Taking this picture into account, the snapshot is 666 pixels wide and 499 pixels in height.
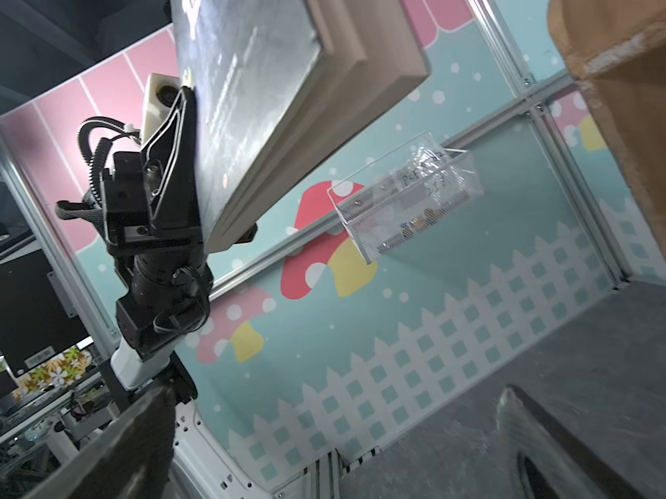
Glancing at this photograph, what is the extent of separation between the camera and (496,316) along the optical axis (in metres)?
0.78

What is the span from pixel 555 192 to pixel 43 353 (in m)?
1.20

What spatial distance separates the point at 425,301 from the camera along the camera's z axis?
0.77m

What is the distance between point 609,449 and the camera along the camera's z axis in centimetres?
46.5

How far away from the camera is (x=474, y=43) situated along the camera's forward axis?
2.407 ft

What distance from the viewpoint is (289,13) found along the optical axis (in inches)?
3.42

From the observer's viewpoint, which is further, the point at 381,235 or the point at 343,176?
the point at 343,176

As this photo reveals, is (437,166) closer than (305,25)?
No

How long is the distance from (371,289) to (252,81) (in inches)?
26.44

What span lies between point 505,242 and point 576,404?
327 mm

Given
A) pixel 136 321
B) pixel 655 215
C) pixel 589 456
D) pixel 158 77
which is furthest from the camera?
pixel 136 321

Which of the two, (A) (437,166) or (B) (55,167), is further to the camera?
(B) (55,167)

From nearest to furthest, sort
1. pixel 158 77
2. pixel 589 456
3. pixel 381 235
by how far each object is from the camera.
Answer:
1. pixel 589 456
2. pixel 158 77
3. pixel 381 235

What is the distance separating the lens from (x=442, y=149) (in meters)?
0.66

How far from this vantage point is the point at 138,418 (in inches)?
3.37

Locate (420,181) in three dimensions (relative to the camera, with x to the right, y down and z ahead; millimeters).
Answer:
(155, -116, 602)

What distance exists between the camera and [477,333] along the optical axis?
2.577ft

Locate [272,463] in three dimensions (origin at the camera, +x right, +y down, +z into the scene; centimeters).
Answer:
(-12.8, 42.3, 78.3)

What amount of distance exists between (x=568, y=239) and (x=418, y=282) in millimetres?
356

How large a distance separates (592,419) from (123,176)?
0.64 meters

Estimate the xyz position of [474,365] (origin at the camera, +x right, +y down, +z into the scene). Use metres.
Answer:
(0.315, 0.236, 0.790)

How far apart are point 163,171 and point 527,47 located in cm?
77.5

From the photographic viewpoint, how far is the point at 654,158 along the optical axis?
21.7 centimetres
